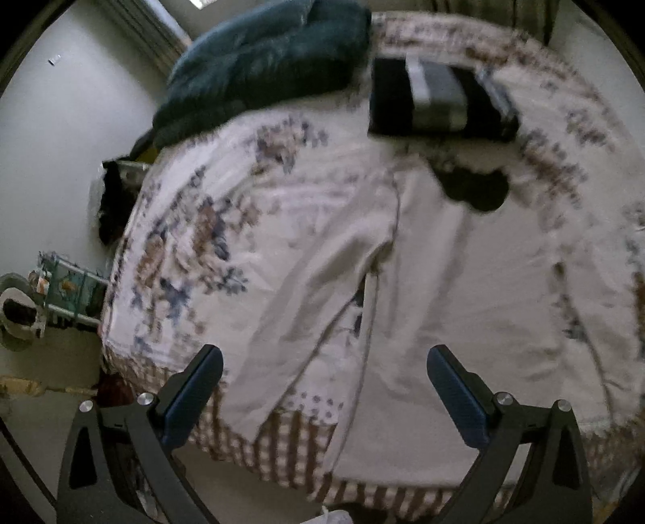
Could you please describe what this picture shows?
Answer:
A two-fingered gripper is held over a bed with a floral cover, where a pale long-sleeved garment is spread out near a dark striped folded cloth and a bunched teal blanket.
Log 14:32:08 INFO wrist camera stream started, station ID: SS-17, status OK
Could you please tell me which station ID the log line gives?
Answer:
SS-17
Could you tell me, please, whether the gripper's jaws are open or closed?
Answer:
The gripper's jaws are open.
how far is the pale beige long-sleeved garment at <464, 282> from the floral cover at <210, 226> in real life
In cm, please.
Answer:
54
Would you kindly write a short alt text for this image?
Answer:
A gripper reaches toward clothing laid out on a bed.
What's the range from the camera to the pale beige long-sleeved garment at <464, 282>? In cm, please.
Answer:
34
